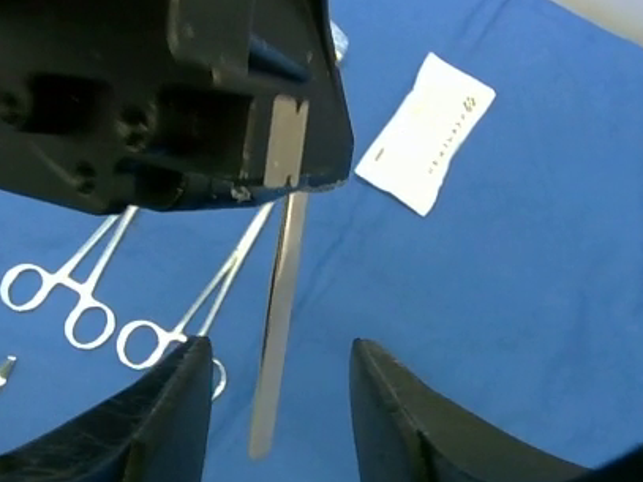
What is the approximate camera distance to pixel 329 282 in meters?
0.422

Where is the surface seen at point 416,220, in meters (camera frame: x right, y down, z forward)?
(0.067, -0.014, 0.449)

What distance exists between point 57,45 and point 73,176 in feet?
0.051

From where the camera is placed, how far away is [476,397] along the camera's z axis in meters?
0.411

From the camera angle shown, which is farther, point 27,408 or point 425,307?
point 425,307

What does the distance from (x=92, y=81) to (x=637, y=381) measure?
17.85 inches

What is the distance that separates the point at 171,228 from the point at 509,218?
0.794ft

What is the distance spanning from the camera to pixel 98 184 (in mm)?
72

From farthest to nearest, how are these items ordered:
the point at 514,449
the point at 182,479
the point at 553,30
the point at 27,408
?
the point at 553,30
the point at 27,408
the point at 182,479
the point at 514,449

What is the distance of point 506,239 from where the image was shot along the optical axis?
0.456m

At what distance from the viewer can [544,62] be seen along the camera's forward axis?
51.7 centimetres

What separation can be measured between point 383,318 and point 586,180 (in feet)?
0.647

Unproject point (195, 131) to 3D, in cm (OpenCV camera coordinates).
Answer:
(-1.5, -1.2, 7.1)

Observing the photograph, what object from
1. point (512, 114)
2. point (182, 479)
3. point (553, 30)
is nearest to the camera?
point (182, 479)

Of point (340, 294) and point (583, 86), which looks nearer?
point (340, 294)

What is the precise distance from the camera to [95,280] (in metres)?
0.395

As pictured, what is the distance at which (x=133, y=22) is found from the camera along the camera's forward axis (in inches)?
2.37

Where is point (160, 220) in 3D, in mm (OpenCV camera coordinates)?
(-110, -14, 418)

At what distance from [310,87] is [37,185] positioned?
0.069 metres

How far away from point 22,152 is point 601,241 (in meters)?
0.460

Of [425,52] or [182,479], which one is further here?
[425,52]

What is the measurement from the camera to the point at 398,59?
19.50 inches

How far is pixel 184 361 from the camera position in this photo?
12.0 centimetres
